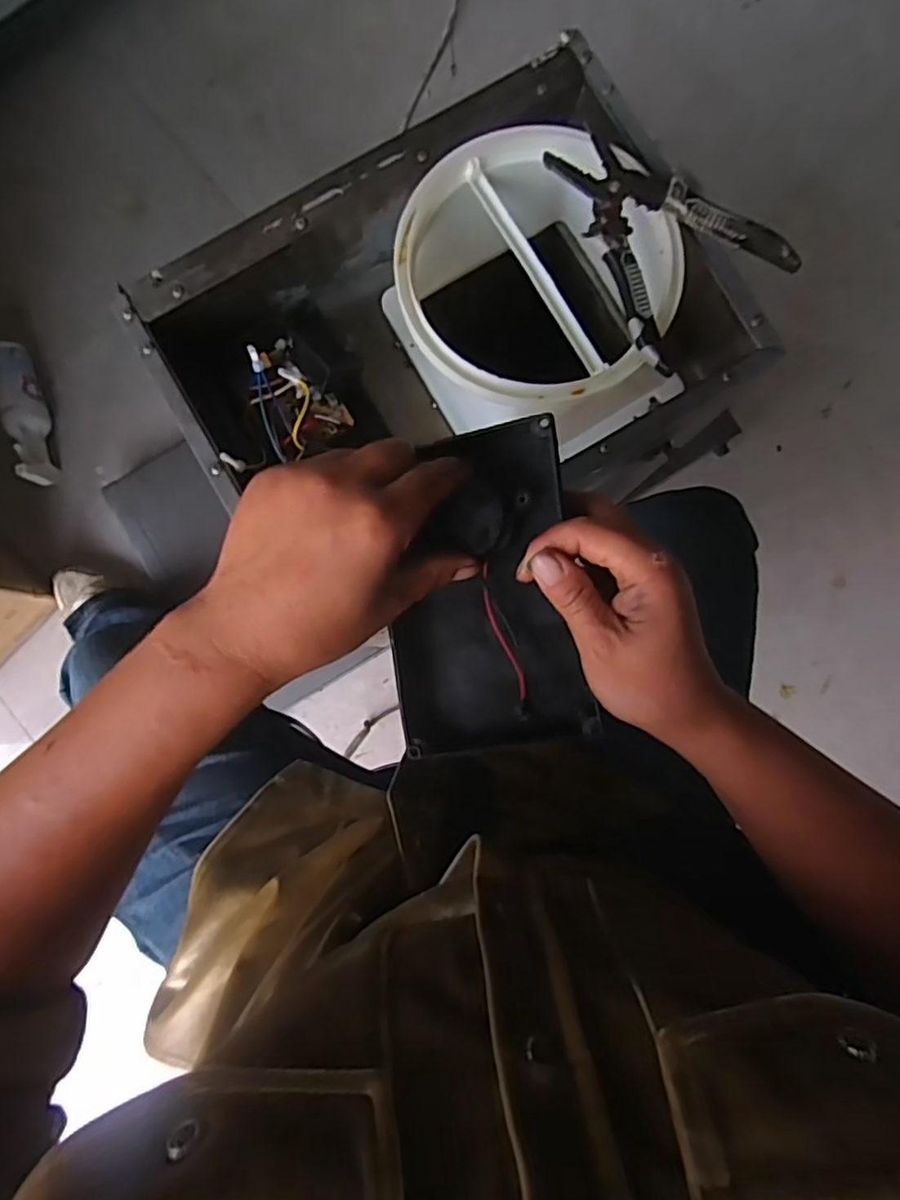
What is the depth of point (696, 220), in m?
0.43
